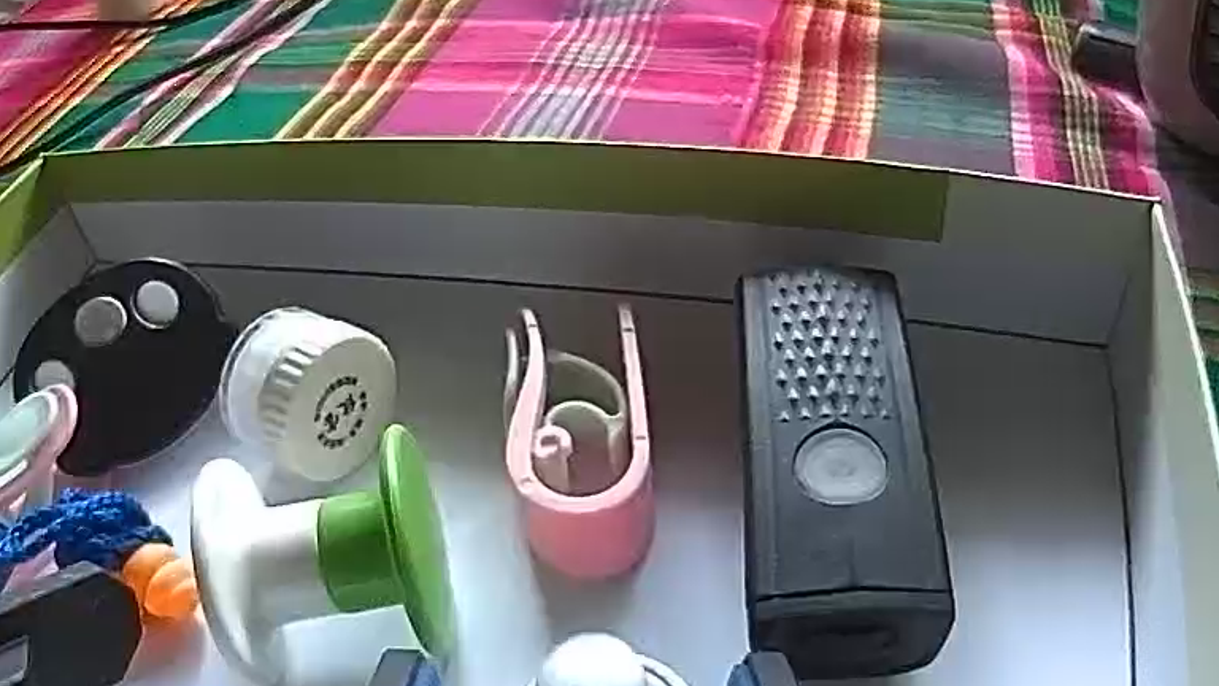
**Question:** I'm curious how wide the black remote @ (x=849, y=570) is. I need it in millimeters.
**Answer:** 26 millimeters

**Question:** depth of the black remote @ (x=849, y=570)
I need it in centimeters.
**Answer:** 11.9 centimeters

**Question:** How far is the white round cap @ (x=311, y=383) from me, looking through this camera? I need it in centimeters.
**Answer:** 15.3 centimeters

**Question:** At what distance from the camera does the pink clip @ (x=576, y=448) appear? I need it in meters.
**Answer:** 0.151 meters

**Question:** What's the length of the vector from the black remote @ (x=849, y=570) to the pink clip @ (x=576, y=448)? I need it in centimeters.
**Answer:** 4.9 centimeters

